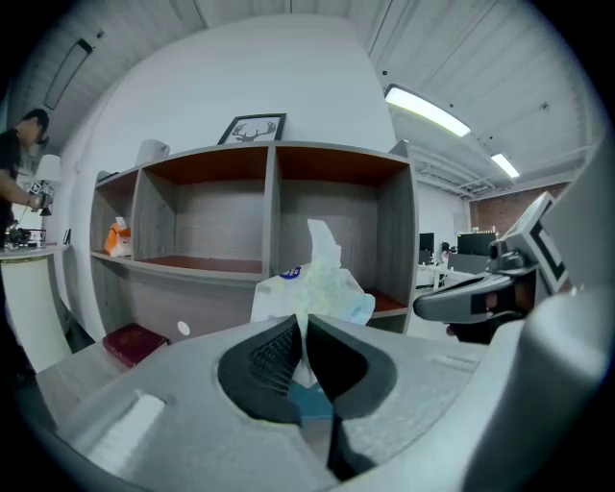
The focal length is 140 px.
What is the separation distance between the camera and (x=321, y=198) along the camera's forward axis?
34.0 cm

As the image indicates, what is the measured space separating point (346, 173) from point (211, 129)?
41.1 centimetres

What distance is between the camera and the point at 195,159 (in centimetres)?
21.1

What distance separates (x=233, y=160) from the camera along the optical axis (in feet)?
0.776

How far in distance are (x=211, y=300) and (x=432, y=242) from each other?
9.829 ft

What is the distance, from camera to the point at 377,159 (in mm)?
219

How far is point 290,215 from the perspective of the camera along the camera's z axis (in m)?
0.336

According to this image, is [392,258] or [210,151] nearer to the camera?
[210,151]

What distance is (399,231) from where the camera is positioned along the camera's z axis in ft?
0.851

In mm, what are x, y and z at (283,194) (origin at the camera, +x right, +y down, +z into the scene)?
(-50, -117, 335)

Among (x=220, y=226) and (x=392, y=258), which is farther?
(x=220, y=226)

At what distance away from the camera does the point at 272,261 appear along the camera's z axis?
8.88 inches

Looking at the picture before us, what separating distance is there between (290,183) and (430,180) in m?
3.976

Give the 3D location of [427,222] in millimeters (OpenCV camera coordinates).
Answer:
(2876, -498, 2810)

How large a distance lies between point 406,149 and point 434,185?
4.152 metres

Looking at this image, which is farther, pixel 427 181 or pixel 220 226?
pixel 427 181

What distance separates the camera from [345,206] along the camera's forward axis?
0.342m
